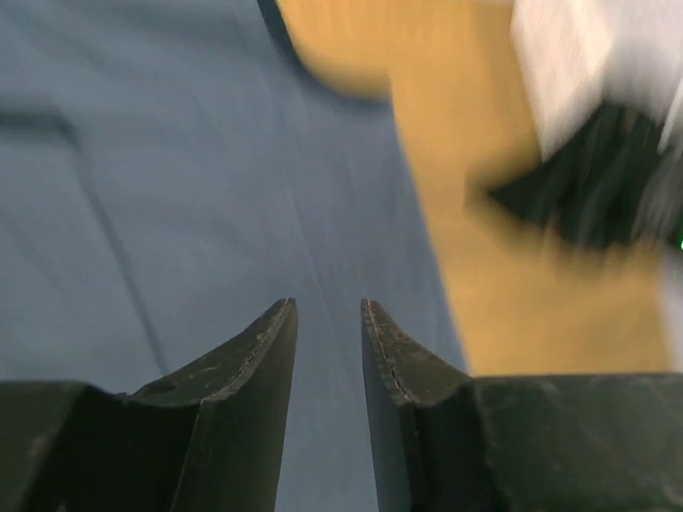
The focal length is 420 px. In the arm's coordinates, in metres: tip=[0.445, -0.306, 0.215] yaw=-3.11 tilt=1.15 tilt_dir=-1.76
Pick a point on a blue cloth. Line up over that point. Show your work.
Blue cloth: pixel (197, 186)
Spot straight below the gripper: (227, 331)
Gap right in the image ≈ -0.031 m
Gap up in the image ≈ 0.111 m
Image right, in the arm's axes = (cos(yaw), sin(yaw)) = (cos(-3.11), sin(-3.11)) = (-1.000, -0.032)
Image up, in the arm's axes = (-sin(yaw), cos(yaw)) = (0.032, -1.000)
Move = gap right × image right + gap up × image up = -0.031 × (-1.000, -0.032) + 0.111 × (0.032, -1.000) = (0.035, -0.110) m
New position = tip + move = (0.445, -0.306) + (0.035, -0.110) = (0.480, -0.416) m
Length of the move = √(0.035² + (-0.110)²) = 0.115 m
Lined up before the move (within 0.02 m)? 0.115 ≥ 0.02, so no
